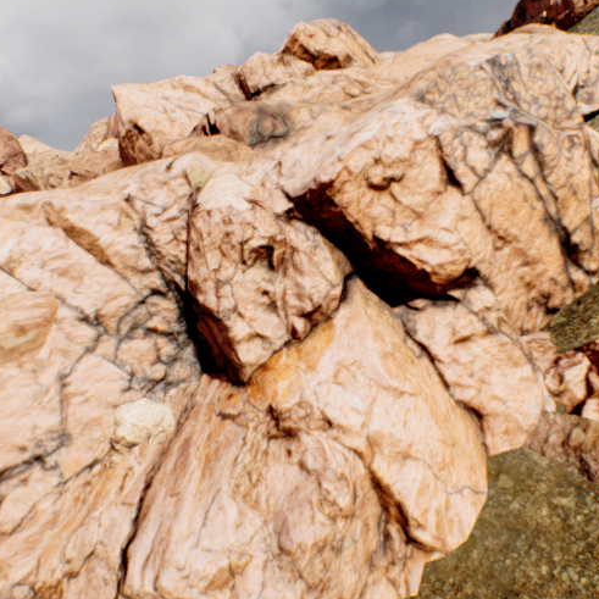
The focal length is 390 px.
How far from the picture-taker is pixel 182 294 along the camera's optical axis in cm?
2521

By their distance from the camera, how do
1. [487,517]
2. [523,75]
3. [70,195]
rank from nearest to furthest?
[487,517], [523,75], [70,195]

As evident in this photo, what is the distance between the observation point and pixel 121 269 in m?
24.4

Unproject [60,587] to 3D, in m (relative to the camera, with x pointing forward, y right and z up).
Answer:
(18.31, -10.84, -12.89)

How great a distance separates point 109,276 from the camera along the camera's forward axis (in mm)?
24334

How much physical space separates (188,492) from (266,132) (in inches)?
922

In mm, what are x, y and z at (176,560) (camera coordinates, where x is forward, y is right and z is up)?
(15727, -4788, -9956)

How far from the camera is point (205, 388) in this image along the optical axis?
2497cm

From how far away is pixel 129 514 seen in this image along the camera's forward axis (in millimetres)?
18931

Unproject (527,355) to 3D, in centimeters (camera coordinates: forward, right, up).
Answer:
(1975, 1102, -261)

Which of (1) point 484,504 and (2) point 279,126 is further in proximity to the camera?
(2) point 279,126

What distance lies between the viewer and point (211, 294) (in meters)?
21.2

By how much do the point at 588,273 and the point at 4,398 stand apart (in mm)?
34962

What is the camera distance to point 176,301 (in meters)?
25.3

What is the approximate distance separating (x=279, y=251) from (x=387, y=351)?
7221mm

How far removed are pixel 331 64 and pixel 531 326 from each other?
3317cm

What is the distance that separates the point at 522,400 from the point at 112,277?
2365cm

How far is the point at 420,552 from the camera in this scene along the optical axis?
635 inches

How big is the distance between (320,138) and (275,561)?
72.5 feet

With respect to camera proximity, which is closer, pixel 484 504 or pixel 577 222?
pixel 484 504

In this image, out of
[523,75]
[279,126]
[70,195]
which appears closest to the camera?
[523,75]

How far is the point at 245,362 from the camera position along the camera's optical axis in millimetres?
20343
